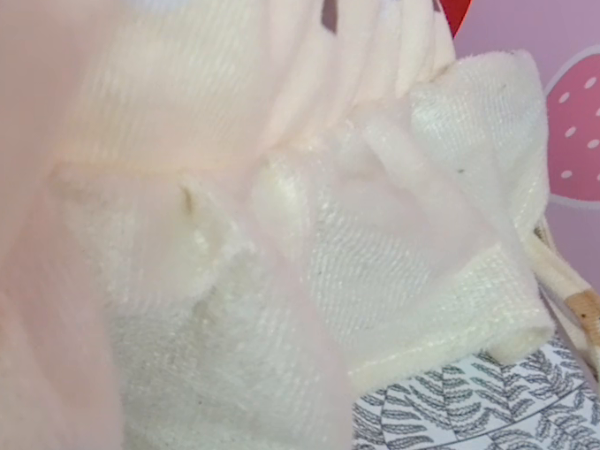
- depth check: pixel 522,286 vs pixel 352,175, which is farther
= pixel 522,286
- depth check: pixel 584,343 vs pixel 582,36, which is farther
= pixel 582,36
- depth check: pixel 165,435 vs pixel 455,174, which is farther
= pixel 455,174
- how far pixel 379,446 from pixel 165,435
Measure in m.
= 0.081
